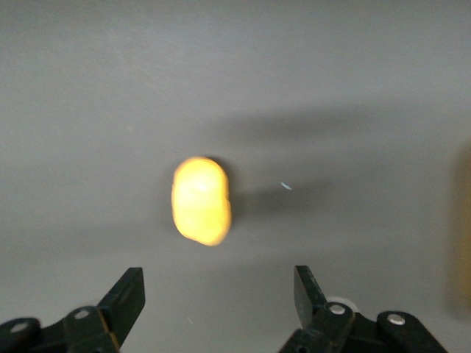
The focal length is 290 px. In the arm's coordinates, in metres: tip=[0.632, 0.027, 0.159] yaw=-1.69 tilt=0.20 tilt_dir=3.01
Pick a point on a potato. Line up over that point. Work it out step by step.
Potato: pixel (200, 200)
Going straight down, the gripper lands at: (227, 205)
Offset right in the picture ~ -0.025 m
Offset up in the picture ~ 0.010 m
Picture right, in the arm's axes = (cos(yaw), sin(yaw)) = (cos(-1.69), sin(-1.69)) = (-0.119, -0.993)
Picture up, in the arm's axes = (-sin(yaw), cos(yaw)) = (0.993, -0.119)
Move = offset right * picture right + offset up * picture up = -0.025 * (-0.119, -0.993) + 0.010 * (0.993, -0.119) = (0.013, 0.024) m
Target = tip + move = (0.632, 0.027) + (0.013, 0.024) = (0.645, 0.051) m
Distance to move = sqrt(0.013**2 + 0.024**2) = 0.027 m
Already lined up (within 0.02 m)? 0.027 >= 0.02, so no
